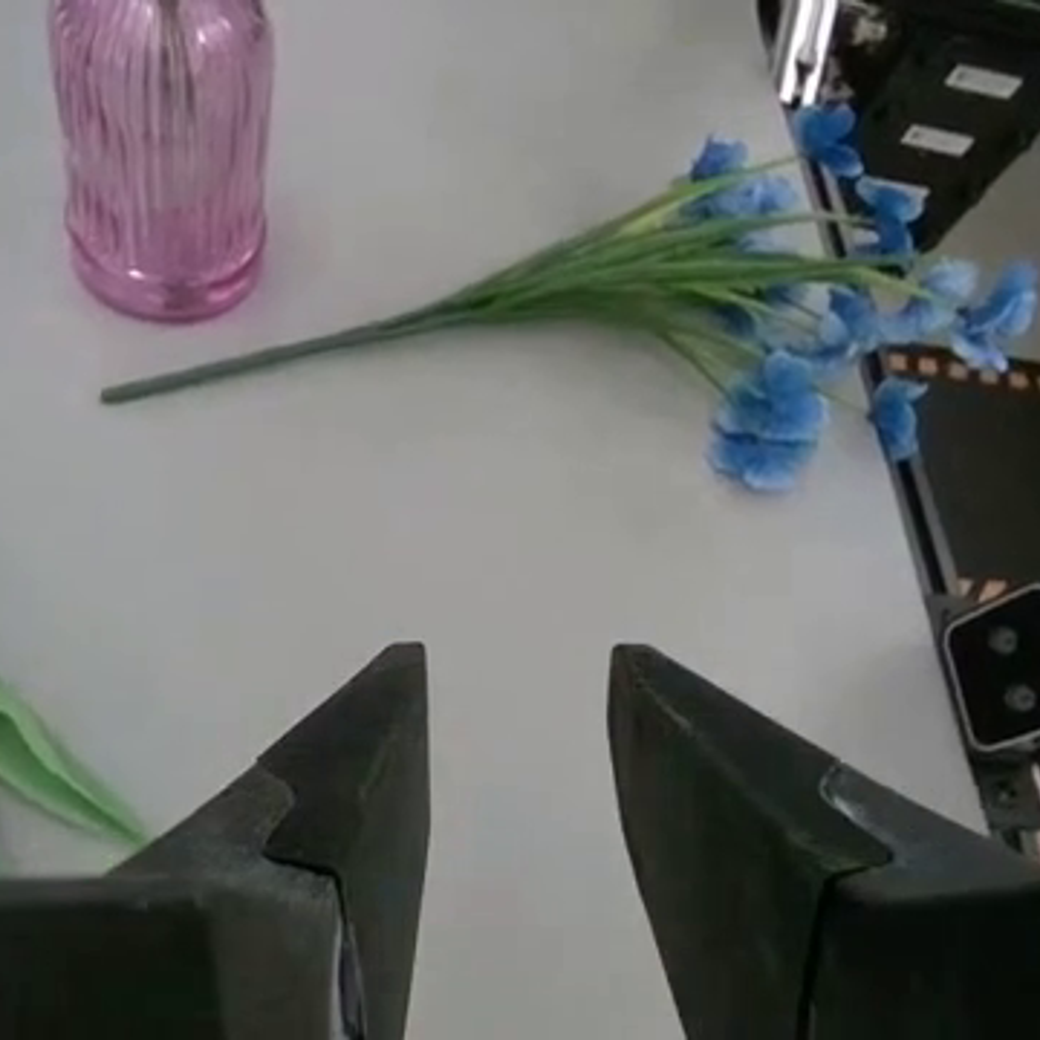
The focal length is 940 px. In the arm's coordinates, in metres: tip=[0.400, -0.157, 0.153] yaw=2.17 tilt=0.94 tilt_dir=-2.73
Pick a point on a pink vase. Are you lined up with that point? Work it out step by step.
Pink vase: at (157, 59)
Going straight down, the gripper lands at: (326, 924)
Gap right in the image ≈ -0.072 m
Gap up in the image ≈ 0.190 m
Image right, in the arm's axes = (cos(yaw), sin(yaw)) = (cos(2.17), sin(2.17)) = (-0.564, 0.826)
Image up, in the arm's axes = (-sin(yaw), cos(yaw)) = (-0.826, -0.564)
Move = gap right × image right + gap up × image up = -0.072 × (-0.564, 0.826) + 0.190 × (-0.826, -0.564) = (-0.116, -0.167) m
Target = tip + move = (0.400, -0.157) + (-0.116, -0.167) = (0.284, -0.324) m
Length of the move = √((-0.116)² + (-0.167)²) = 0.203 m
Lined up (within 0.02 m)? 0.203 ≥ 0.02, so no
